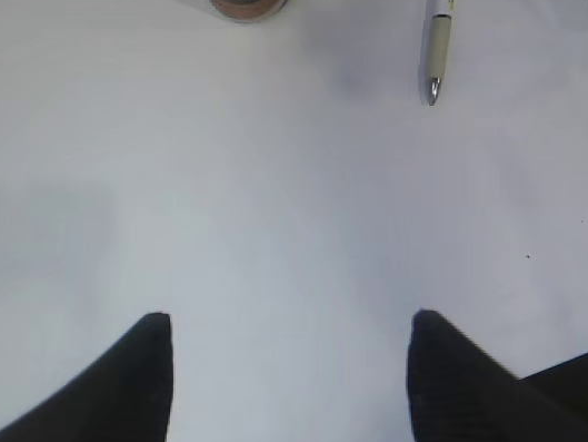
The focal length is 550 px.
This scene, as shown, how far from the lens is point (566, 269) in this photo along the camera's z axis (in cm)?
35.1

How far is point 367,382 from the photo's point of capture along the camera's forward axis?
348 mm

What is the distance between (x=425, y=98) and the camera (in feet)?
1.148

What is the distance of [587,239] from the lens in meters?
0.351

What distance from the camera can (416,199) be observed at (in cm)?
34.9

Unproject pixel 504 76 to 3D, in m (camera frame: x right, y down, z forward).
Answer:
(0.133, -0.092, 0.351)

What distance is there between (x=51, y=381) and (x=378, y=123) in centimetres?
26.3

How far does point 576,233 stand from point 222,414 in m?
0.249

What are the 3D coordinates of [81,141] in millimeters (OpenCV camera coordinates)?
(-135, -50, 346)

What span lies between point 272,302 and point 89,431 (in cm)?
27.3

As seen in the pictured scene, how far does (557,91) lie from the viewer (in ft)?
1.153

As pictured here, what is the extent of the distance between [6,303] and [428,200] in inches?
10.81

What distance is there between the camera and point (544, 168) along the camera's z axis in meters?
0.351

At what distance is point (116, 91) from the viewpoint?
0.346m

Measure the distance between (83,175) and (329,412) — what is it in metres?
0.216

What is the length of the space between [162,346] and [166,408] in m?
0.014

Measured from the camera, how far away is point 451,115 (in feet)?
1.149

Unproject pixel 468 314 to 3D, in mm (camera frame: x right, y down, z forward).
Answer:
(110, 59, 350)
